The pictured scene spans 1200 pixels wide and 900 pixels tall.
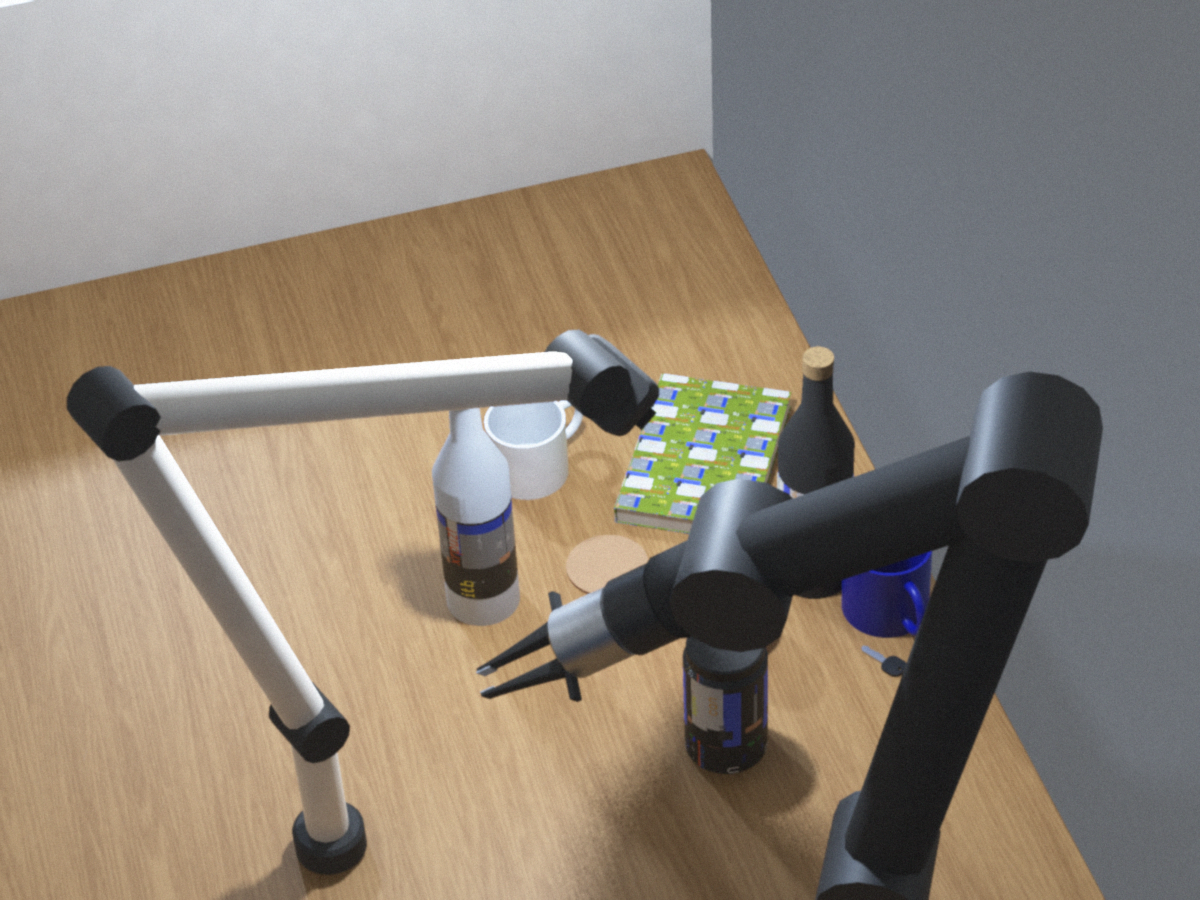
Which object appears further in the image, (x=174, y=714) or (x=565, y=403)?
(x=565, y=403)

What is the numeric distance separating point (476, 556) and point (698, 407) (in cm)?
38.1

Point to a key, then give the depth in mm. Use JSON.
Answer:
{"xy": [887, 663], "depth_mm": 2708}

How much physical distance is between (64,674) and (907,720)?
3.183ft

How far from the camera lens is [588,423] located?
298.2cm

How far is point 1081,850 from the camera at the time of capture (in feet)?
10.971

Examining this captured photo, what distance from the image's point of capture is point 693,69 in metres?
3.241

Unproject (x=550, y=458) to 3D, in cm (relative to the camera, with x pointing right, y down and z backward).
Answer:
(-5.3, 0.9, -287.0)

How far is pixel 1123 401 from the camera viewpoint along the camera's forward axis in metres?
3.920

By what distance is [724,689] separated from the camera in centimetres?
252.6

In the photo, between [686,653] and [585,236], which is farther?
[585,236]

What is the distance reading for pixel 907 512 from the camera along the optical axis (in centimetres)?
203.9

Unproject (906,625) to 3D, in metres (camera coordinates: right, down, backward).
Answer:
(0.308, 0.176, -2.715)

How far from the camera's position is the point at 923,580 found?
8.862 feet

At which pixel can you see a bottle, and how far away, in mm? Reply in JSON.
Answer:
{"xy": [475, 524], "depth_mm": 2668}

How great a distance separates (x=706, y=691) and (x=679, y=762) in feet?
0.416

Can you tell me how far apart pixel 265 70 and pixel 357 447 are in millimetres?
453

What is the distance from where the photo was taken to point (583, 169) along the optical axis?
3295mm

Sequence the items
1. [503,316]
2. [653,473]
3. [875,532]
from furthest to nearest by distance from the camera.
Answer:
[503,316]
[653,473]
[875,532]
